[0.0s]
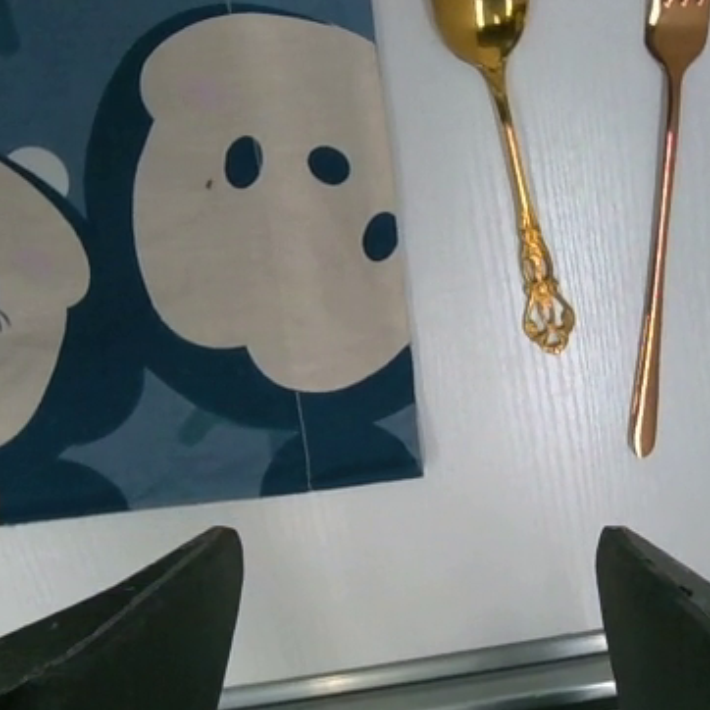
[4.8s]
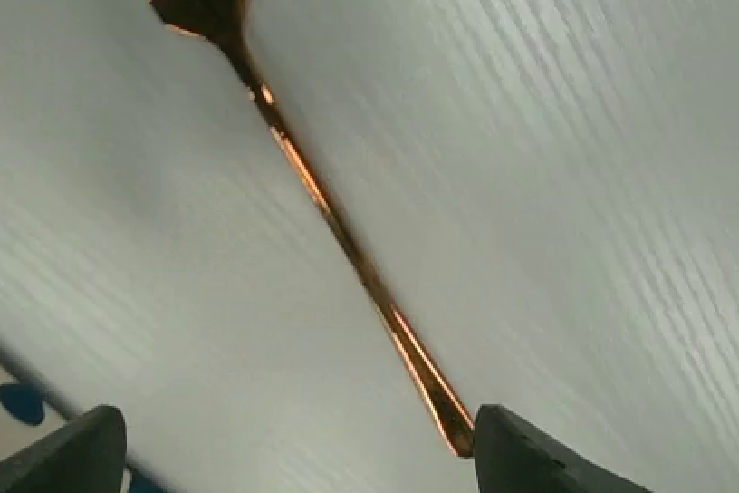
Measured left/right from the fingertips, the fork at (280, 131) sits 0.5cm left.
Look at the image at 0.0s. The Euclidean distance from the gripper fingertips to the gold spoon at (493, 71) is 20.2cm.
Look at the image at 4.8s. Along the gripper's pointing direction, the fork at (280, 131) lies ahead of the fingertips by 6.4cm.
